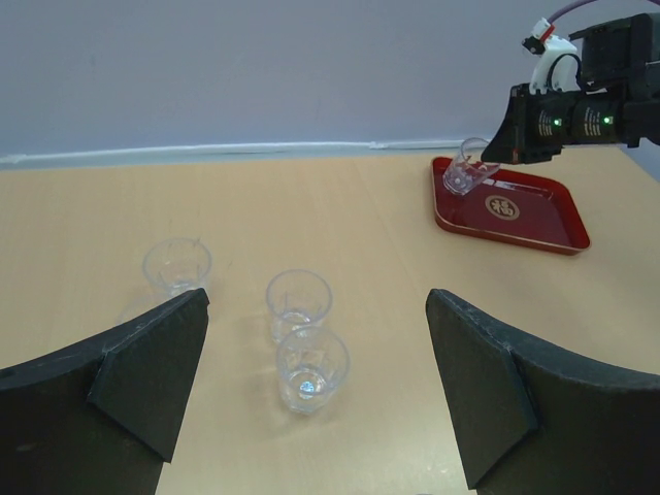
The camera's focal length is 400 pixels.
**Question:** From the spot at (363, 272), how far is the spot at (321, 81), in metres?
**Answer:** Around 0.298 m.

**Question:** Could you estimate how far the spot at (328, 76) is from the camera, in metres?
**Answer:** Depth: 0.593 m.

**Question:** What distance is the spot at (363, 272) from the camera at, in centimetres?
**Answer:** Maybe 50.5 cm.

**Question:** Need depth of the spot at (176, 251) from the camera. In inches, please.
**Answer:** It's roughly 18.4 in from the lens.

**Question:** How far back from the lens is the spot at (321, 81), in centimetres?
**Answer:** 59.6 cm, roughly.

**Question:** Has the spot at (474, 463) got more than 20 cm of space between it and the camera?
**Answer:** No.

